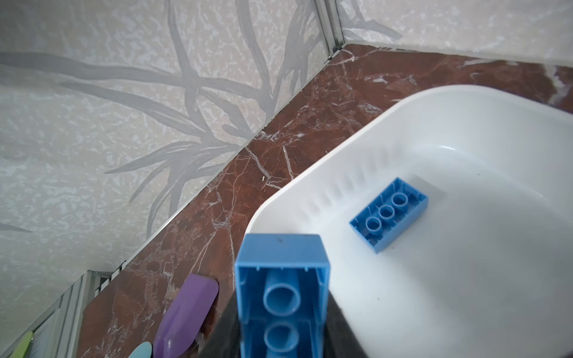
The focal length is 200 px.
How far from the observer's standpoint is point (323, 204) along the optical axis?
23.4 centimetres

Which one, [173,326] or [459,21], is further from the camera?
[459,21]

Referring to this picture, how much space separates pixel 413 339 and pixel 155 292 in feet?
1.119

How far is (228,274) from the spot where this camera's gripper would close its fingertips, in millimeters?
196

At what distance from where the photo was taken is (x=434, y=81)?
0.852ft

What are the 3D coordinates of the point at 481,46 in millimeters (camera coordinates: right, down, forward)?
(266, -164, 265)

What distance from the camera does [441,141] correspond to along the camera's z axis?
204mm

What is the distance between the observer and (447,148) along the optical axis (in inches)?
8.01

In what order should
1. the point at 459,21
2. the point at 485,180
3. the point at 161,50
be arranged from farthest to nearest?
the point at 161,50 → the point at 459,21 → the point at 485,180

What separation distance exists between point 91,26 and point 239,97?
23.1 centimetres

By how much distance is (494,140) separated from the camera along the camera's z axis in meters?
0.167

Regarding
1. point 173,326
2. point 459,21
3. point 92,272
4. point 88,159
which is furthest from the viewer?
point 92,272

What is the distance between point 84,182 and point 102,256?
183mm

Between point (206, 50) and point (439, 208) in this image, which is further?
point (206, 50)

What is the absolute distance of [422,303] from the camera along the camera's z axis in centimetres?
16.0

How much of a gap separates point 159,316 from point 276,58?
472 mm

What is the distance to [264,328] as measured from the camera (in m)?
0.075

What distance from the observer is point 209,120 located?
0.420 m

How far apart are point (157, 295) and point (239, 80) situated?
383 millimetres

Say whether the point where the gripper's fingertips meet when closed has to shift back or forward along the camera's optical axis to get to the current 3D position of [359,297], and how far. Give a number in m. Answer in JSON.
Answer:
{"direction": "forward", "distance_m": 0.089}

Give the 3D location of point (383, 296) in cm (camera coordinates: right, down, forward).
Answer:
(9.0, 9.5, 17.5)

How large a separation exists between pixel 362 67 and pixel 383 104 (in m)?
0.100

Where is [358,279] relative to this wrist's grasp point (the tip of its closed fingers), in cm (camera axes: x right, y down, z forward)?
(7.6, 3.7, 9.6)

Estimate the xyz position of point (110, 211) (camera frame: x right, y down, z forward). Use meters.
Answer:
(-0.343, 0.060, 0.412)

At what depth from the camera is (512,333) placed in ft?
0.429

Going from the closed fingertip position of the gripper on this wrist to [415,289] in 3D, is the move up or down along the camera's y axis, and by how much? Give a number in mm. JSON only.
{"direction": "down", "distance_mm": 34}
